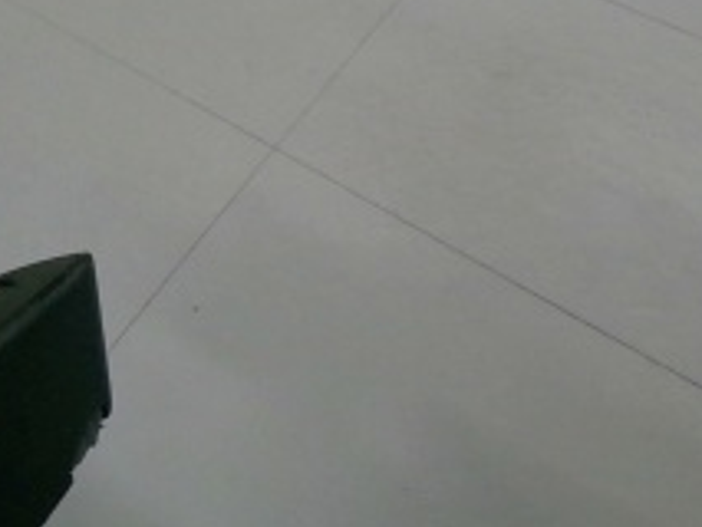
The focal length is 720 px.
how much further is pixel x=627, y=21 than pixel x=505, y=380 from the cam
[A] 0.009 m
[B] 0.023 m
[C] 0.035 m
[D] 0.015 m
C
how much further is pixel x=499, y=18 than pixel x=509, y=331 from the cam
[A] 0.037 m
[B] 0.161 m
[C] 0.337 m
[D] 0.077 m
A
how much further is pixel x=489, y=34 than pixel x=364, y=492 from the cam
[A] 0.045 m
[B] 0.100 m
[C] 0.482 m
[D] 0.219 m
A
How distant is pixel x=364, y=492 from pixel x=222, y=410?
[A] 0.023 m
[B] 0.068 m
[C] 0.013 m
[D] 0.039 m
D
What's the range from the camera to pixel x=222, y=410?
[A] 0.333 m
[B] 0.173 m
B
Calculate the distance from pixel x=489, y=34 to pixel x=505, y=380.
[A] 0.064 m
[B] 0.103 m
B
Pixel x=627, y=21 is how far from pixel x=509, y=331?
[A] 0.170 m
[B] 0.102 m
B
